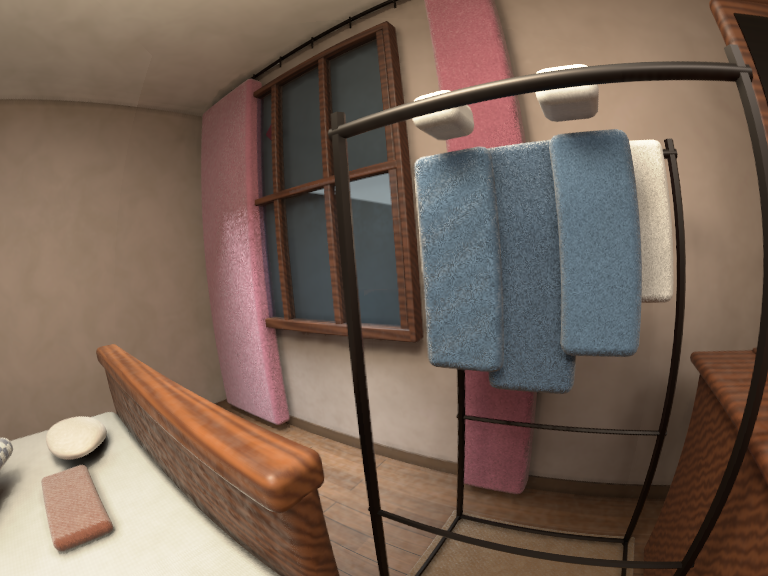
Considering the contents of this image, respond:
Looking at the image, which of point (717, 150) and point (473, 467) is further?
point (473, 467)

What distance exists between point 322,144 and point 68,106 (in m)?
2.415

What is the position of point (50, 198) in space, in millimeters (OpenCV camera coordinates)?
(-2672, -717, 1754)

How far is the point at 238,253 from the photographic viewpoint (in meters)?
2.491

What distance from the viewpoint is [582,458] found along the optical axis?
1.442 metres

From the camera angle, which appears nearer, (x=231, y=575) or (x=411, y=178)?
(x=231, y=575)

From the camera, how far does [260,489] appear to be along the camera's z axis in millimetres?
514

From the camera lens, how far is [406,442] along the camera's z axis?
205.2 cm

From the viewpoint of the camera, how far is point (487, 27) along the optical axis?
1263mm

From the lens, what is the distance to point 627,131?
1.158 meters

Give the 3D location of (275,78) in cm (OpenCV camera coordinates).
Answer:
(-80.7, -155.8, 213.8)

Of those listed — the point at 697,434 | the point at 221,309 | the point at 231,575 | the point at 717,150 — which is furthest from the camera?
the point at 221,309

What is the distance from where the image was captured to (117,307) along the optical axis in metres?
2.323

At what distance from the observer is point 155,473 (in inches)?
38.44

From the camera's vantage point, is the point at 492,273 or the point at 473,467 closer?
the point at 492,273

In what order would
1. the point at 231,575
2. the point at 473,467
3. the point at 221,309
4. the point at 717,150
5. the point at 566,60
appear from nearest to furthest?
the point at 231,575
the point at 717,150
the point at 566,60
the point at 473,467
the point at 221,309

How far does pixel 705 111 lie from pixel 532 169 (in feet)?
3.986

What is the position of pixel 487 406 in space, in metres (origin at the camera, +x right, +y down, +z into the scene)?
(0.501, 0.574, 1.545)

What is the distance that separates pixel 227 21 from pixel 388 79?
46.78 inches

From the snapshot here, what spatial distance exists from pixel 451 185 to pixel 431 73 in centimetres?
122.6

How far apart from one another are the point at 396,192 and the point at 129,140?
2582mm

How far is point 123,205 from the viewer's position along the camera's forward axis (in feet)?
7.687

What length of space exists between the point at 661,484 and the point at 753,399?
1474 millimetres
